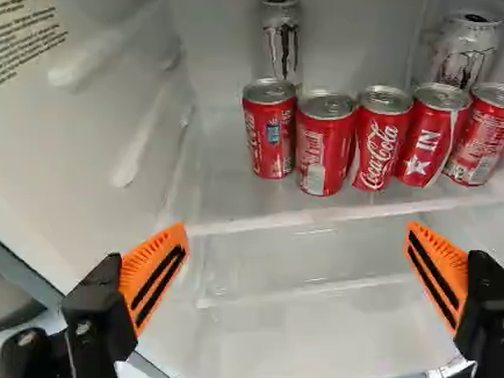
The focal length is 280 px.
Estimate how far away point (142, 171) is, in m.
0.256
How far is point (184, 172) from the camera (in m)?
0.366
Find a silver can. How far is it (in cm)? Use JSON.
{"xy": [463, 51], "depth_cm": 28.6}
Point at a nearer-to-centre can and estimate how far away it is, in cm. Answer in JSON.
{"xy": [324, 118], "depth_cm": 24.6}
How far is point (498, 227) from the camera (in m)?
0.334
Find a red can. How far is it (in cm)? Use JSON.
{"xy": [499, 112], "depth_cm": 25.5}
